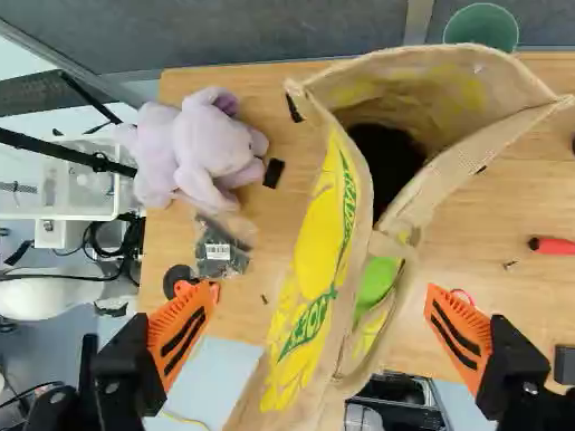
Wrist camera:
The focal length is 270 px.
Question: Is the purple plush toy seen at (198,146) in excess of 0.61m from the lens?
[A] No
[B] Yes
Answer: A

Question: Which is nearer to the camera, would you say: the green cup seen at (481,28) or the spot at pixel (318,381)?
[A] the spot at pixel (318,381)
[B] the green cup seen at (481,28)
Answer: A

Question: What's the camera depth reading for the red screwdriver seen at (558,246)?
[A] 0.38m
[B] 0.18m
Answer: A

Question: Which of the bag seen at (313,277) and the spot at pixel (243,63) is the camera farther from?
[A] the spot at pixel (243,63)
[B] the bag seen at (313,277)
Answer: A

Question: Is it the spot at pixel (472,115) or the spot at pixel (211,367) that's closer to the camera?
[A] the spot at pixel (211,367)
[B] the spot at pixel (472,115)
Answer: B

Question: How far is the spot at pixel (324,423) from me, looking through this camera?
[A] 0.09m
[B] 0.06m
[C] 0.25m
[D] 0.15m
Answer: C

